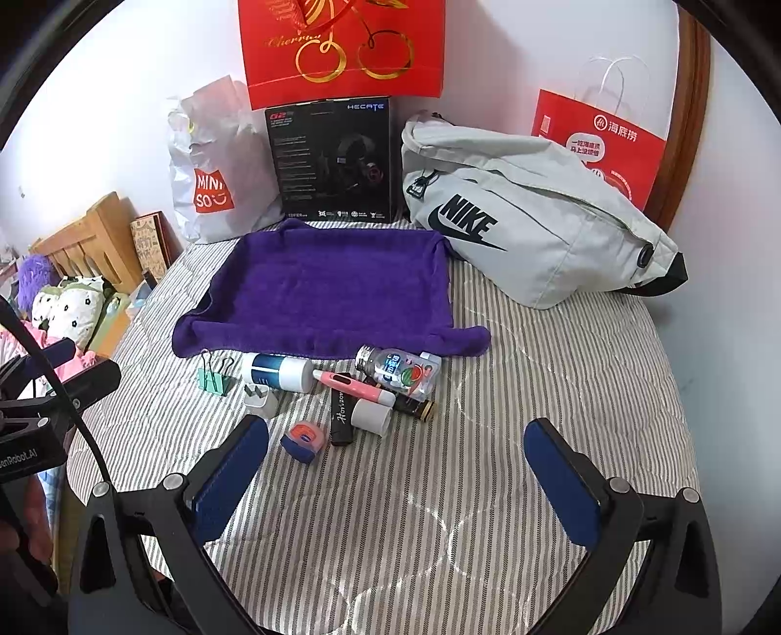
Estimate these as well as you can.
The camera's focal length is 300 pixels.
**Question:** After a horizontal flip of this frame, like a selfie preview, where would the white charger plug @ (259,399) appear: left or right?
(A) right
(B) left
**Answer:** A

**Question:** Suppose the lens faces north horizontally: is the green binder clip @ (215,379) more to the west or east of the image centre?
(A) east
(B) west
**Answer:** B

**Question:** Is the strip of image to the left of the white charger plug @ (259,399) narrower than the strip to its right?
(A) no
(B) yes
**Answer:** B

